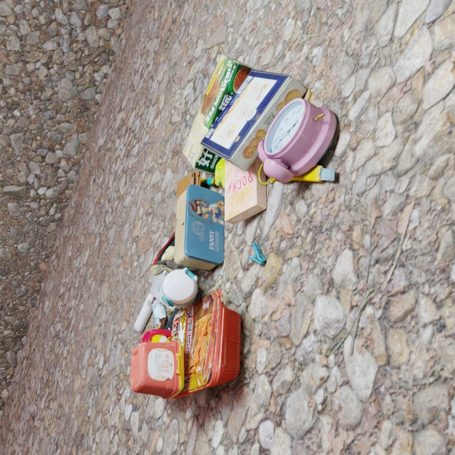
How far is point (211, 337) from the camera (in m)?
0.967
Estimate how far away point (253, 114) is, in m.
1.054
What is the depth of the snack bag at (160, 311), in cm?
134.7
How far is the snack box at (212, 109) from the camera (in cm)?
126.8
